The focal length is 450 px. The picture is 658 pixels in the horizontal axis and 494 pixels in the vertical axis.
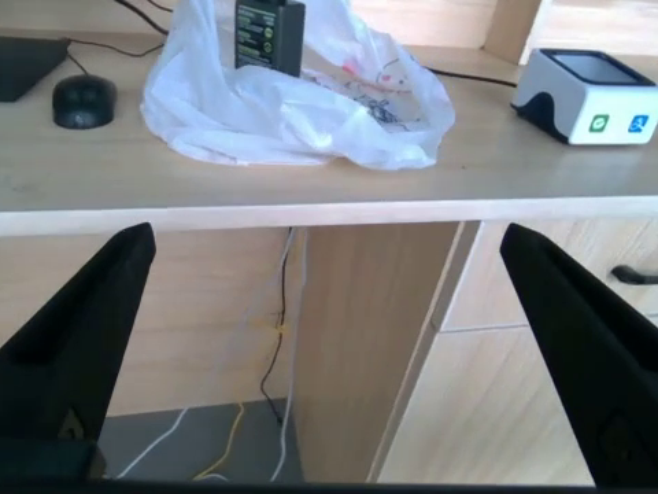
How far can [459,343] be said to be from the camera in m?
0.464

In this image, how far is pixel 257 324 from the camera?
102.3 centimetres

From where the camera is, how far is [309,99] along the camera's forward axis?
0.299 metres

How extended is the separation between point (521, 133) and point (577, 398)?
17.09 inches

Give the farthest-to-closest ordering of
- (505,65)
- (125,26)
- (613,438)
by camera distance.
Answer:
(505,65), (125,26), (613,438)

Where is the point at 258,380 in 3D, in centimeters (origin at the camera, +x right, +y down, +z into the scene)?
(-18.7, 34.7, 113.7)

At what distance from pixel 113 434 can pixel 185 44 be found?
102.4cm

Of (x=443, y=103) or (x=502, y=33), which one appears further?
(x=502, y=33)

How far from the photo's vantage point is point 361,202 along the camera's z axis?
0.324 meters

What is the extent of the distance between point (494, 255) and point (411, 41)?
0.513 m

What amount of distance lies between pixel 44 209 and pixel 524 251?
280mm

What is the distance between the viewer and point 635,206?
15.54 inches

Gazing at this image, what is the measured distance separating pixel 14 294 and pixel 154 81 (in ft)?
2.290

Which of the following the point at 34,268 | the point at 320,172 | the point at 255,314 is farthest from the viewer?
the point at 255,314

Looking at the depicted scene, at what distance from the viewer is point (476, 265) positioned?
15.66 inches

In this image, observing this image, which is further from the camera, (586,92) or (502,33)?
(502,33)

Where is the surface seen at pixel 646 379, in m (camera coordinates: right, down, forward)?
(0.054, 0.023, 0.080)

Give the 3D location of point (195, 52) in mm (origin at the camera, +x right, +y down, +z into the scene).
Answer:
(-114, -164, 373)

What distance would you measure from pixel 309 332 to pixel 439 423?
1.348 feet

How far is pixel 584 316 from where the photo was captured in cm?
9.7

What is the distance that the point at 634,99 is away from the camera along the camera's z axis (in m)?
0.452

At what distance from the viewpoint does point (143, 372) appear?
1.044 metres

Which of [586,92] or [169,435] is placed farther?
[169,435]
